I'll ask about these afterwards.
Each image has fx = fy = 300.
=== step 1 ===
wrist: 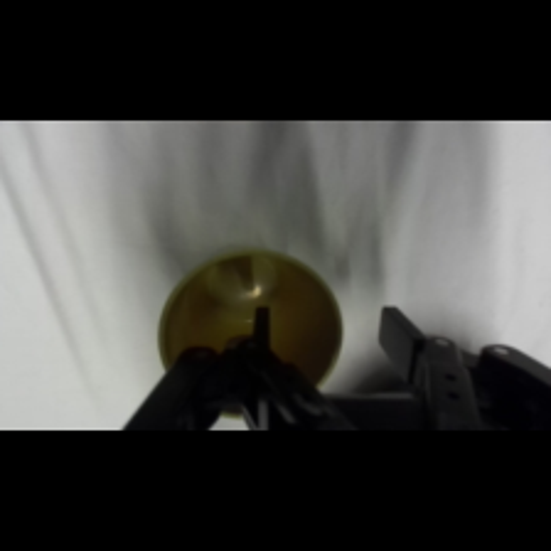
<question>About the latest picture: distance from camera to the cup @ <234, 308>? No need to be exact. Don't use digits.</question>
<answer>Eighteen centimetres.</answer>
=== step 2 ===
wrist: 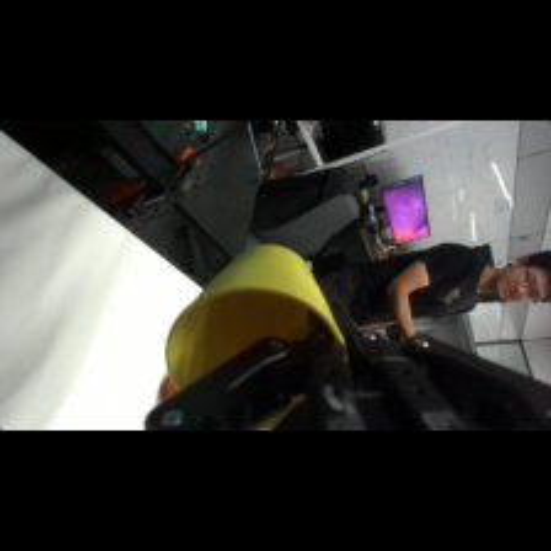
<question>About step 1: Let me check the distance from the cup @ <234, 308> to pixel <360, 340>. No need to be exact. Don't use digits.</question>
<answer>Ten centimetres.</answer>
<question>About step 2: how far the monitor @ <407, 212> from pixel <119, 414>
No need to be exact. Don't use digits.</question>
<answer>Two hundred sixty-three centimetres.</answer>
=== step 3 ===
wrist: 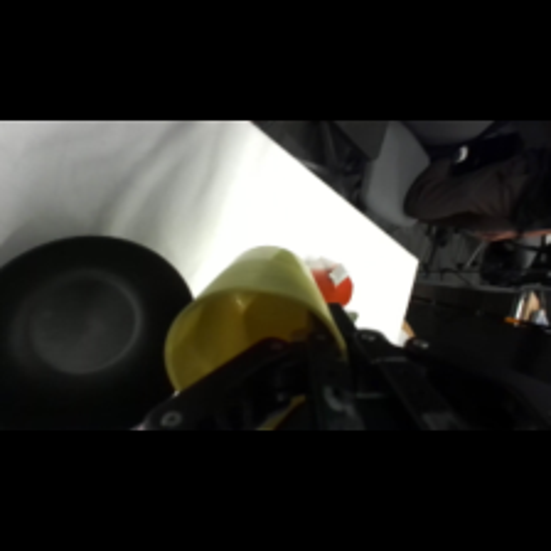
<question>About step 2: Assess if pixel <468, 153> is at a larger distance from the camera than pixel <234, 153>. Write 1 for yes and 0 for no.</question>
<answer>1</answer>
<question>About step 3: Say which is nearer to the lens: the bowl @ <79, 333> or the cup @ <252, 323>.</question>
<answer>The cup.</answer>
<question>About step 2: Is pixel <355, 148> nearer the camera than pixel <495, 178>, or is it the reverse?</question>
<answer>Pixel <355, 148>.</answer>
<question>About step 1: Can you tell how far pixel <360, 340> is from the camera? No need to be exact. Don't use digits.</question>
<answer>Twenty-two centimetres.</answer>
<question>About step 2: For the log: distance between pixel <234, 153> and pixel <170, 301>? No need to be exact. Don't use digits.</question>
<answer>Eighty-one centimetres.</answer>
